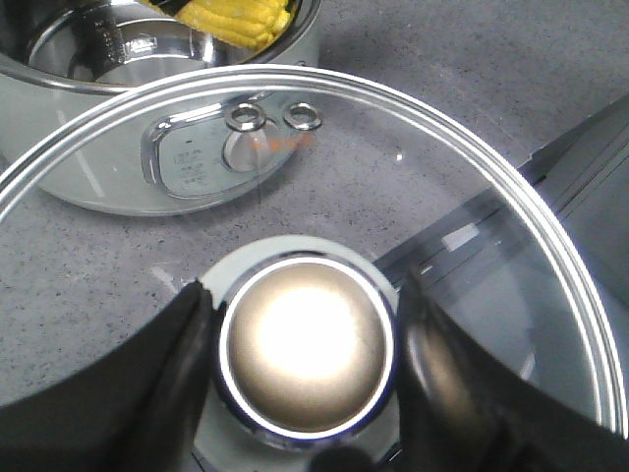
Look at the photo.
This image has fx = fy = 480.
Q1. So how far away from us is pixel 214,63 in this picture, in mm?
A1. 425

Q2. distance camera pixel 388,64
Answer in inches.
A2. 19.4

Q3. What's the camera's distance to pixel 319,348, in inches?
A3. 4.6

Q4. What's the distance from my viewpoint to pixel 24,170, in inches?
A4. 7.0

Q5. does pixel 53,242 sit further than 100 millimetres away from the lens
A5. yes

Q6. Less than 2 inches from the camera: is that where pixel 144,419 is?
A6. no

